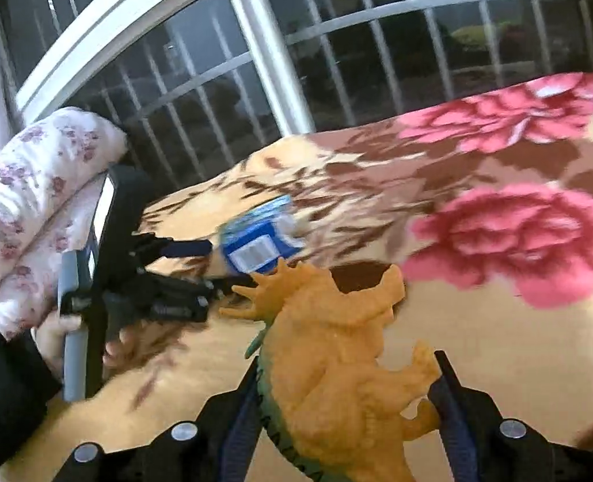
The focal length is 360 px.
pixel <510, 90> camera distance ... 0.479 metres.
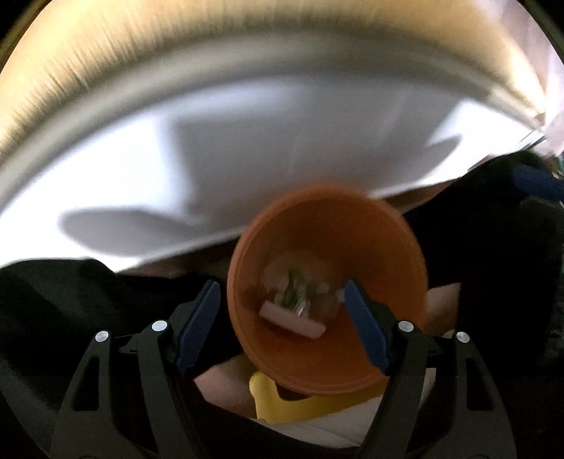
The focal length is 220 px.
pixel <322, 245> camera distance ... 0.415 metres.
